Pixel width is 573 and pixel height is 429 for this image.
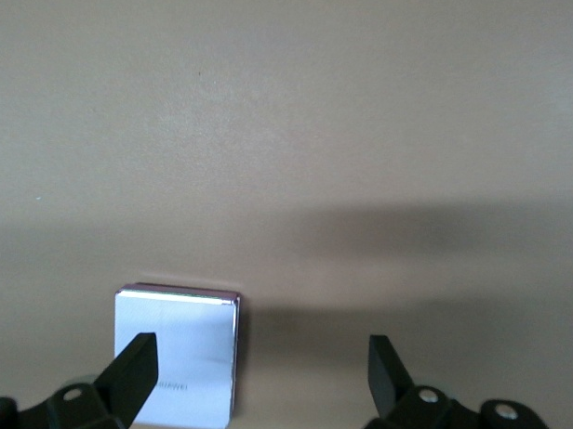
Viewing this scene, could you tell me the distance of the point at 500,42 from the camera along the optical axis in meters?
0.194

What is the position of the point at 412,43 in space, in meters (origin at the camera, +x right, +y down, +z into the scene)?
(0.071, -0.096, 0.199)

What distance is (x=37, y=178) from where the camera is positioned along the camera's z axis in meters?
0.230

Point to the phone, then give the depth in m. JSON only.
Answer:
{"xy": [179, 356], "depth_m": 0.214}

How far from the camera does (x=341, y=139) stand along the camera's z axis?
0.684ft

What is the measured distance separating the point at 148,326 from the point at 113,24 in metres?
0.182

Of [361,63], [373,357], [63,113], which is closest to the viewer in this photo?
[373,357]

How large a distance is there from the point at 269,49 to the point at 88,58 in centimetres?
11.1

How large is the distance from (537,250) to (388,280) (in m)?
0.086

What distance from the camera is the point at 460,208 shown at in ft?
0.674

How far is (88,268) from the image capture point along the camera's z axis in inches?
9.16

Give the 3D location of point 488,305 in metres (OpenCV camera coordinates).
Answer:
(0.120, 0.054, 0.210)

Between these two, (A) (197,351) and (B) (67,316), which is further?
(B) (67,316)

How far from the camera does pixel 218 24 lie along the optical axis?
0.209m

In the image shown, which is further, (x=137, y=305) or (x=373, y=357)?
(x=137, y=305)

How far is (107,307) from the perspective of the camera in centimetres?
23.4

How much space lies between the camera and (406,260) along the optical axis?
212mm

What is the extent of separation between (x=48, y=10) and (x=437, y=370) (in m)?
0.323
